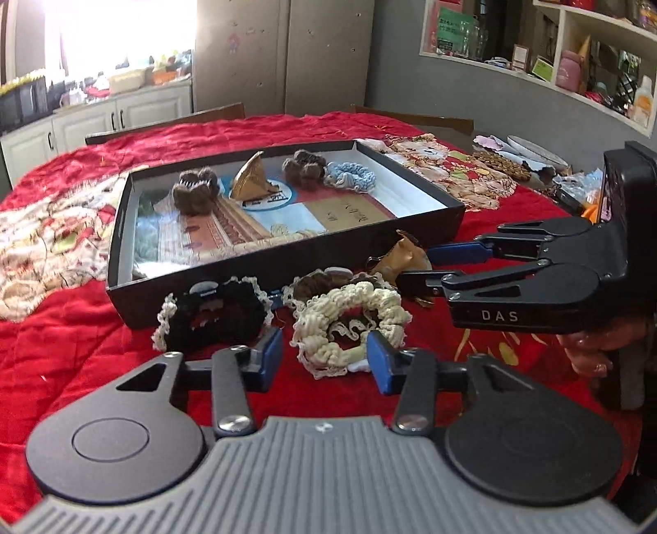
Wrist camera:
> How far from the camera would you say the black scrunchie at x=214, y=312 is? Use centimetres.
19 cm.
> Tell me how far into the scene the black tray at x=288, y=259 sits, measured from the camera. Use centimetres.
21 cm.
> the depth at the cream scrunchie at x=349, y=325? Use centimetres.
19 cm.
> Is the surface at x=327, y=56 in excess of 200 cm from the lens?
Nope.
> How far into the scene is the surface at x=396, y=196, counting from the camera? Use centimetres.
36 cm.
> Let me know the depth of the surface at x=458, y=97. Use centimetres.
108 cm.
